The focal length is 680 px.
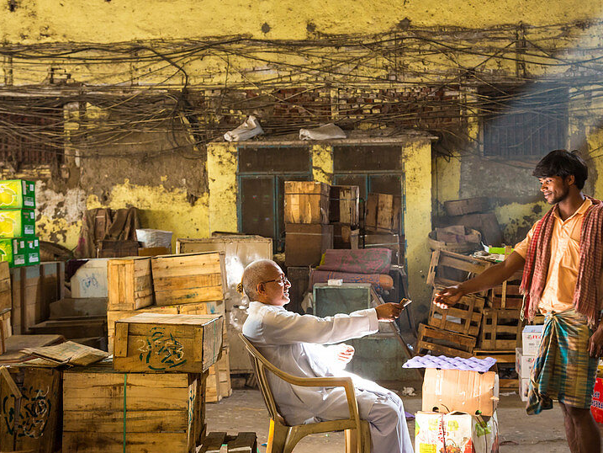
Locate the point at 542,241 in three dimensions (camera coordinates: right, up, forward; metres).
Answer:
(1.38, -0.08, 3.78)

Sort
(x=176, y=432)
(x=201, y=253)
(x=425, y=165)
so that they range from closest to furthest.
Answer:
1. (x=176, y=432)
2. (x=201, y=253)
3. (x=425, y=165)

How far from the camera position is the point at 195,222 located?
11.0 m

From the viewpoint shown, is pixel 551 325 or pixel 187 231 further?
pixel 187 231

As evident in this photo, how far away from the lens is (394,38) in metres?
10.8

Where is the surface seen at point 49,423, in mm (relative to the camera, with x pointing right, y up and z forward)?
(-1198, -940, 3357)

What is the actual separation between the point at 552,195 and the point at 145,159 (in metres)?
8.36

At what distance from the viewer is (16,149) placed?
36.8ft

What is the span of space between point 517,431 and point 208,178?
674cm

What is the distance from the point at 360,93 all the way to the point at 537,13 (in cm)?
312

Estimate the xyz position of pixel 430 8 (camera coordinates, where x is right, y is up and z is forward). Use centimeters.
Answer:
(206, 348, 1073)

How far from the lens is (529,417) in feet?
19.5

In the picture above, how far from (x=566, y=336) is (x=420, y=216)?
6.83 metres

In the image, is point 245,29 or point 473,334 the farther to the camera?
point 245,29

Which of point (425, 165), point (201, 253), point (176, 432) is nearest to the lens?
point (176, 432)

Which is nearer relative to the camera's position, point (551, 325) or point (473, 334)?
point (551, 325)

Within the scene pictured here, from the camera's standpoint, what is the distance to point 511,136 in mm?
10620

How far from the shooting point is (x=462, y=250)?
9.33 meters

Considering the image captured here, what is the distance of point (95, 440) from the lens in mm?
3351

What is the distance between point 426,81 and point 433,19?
996 millimetres

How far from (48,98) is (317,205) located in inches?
220

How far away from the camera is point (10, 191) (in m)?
6.90

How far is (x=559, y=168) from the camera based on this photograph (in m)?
3.63
